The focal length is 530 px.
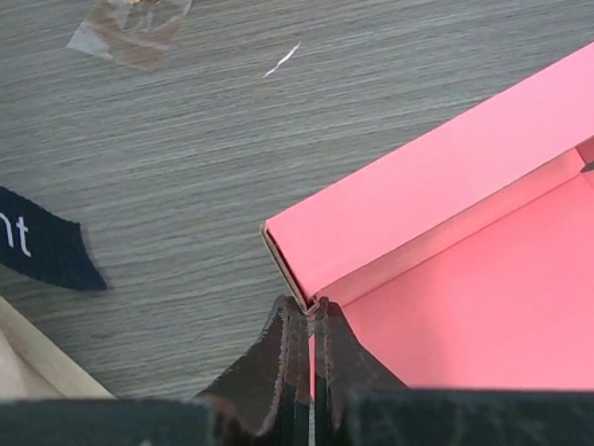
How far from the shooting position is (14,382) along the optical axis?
161 mm

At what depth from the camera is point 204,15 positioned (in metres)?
0.28

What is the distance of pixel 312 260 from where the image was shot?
134 mm

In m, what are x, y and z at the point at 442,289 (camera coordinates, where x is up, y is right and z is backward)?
(-0.025, 0.055, -0.197)

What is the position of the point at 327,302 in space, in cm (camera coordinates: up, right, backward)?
(-2.2, 0.8, -14.4)

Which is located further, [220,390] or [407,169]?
[407,169]

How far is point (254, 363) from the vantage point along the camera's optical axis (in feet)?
0.32

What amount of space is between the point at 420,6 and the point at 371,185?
160 millimetres

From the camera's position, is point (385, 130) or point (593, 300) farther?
point (385, 130)

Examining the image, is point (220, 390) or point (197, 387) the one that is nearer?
point (220, 390)

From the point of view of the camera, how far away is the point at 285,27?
26.9 centimetres

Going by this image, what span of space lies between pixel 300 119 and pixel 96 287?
11.4 cm

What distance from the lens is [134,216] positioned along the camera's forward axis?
0.785 ft

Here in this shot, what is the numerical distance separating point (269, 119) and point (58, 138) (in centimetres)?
10.7

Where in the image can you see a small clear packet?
(138, 11)

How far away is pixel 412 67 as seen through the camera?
0.24 m

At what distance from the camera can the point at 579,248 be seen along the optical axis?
0.630ft
